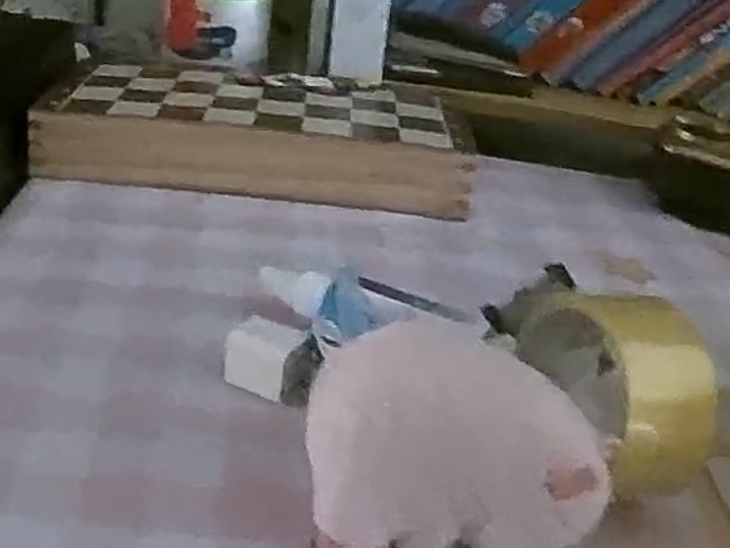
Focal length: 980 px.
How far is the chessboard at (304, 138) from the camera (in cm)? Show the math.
Actual size ≈ 28.1 cm
Endpoints: (32, 111), (473, 156)
Apparent size = √((473 - 32)² + (156 - 111)²) = 443 px
Distance = focal length × actual size / apparent size = 980 × 28.1 / 443 = 62.2 cm
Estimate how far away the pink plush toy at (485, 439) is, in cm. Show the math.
Actual size ≈ 9.9 cm
Endpoints: (309, 455), (596, 430)
Apparent size = √((596 - 309)² + (455 - 430)²) = 288 px
Distance = focal length × actual size / apparent size = 980 × 9.9 / 288 = 33.7 cm
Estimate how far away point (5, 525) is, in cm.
34.4
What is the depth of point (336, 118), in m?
0.62
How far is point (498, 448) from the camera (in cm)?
31.6
